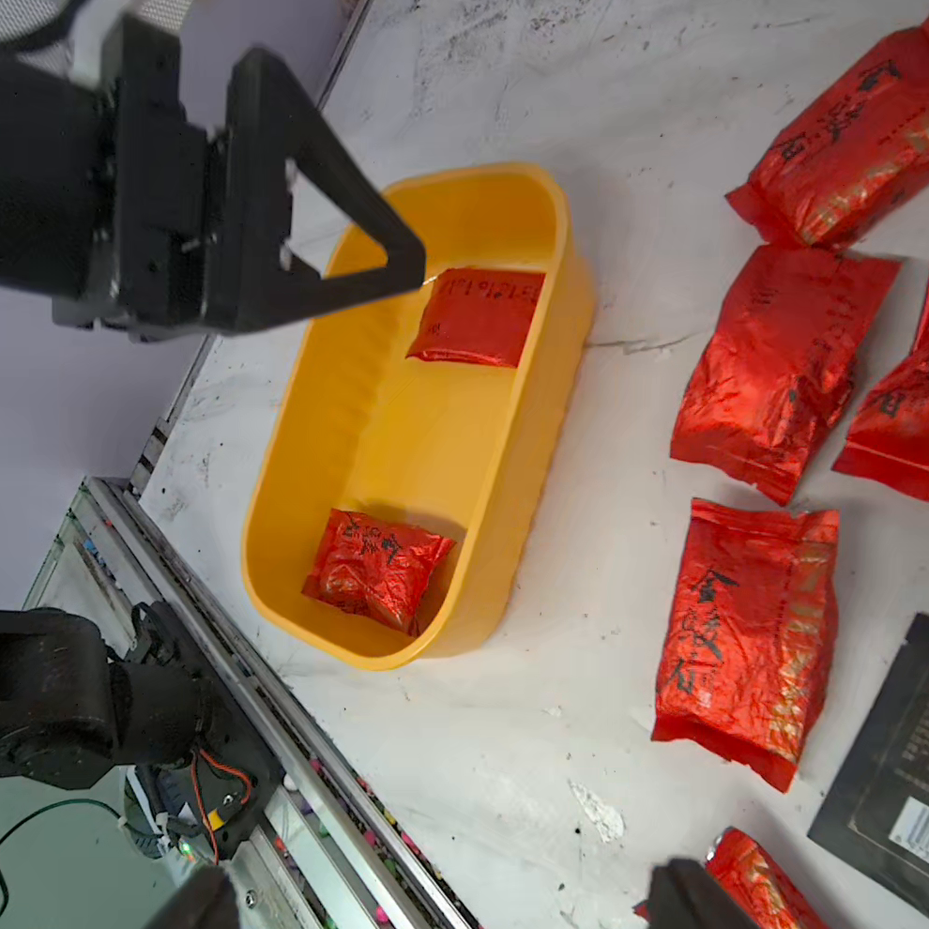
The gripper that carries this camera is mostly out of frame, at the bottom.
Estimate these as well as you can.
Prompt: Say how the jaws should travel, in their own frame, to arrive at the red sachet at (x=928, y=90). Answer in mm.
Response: The TCP reaches the red sachet at (x=928, y=90) after a tool-frame translation of 189 mm right, 123 mm up and 231 mm forward.

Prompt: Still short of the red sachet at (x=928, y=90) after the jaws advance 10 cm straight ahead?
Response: Yes.

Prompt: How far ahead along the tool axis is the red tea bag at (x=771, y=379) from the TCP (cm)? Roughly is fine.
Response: The red tea bag at (x=771, y=379): 19 cm.

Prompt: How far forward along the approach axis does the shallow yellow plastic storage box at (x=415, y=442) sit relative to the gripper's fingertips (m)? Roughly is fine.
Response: The shallow yellow plastic storage box at (x=415, y=442) is 0.32 m ahead.

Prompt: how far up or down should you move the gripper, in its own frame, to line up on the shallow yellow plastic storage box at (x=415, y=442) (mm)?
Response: In the gripper frame, the vertical correction needed to align with the shallow yellow plastic storage box at (x=415, y=442) is 40 mm down.

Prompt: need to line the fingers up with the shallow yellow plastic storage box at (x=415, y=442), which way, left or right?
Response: Left, as far as I can tell.

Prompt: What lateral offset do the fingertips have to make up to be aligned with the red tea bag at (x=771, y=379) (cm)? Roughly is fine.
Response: Close to 13 cm right.

